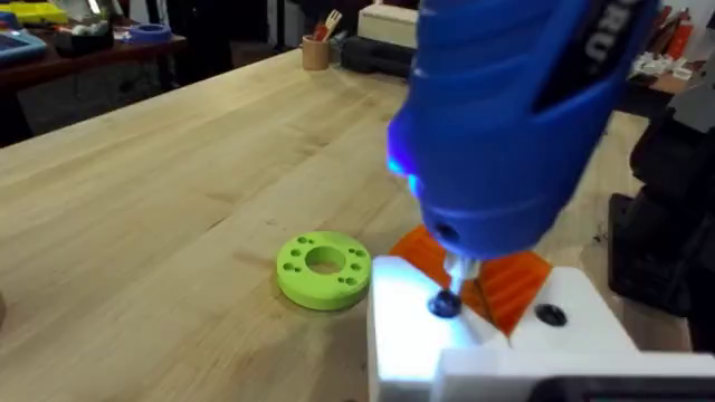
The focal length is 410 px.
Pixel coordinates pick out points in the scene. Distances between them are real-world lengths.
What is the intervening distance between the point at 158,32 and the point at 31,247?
1045 mm

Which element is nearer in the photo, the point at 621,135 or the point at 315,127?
the point at 315,127

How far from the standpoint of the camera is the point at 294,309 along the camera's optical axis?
35.3cm

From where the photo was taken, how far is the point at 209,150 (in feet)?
1.845

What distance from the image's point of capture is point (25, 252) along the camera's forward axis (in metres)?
0.378

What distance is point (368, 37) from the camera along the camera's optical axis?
901 mm

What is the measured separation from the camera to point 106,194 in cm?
46.0

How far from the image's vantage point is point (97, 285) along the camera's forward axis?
13.98 inches

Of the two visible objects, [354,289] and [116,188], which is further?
[116,188]

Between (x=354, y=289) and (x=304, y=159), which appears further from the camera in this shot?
(x=304, y=159)

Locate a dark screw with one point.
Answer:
[445, 304]

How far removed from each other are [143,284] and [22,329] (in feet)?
0.287

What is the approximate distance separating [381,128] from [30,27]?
111.8cm

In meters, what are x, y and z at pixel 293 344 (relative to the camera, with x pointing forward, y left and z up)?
(0.325, 0.049, -0.112)

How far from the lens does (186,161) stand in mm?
532

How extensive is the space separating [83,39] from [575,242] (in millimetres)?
1205

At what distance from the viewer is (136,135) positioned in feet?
1.891

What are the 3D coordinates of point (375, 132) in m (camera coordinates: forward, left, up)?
(0.657, -0.035, 0.118)
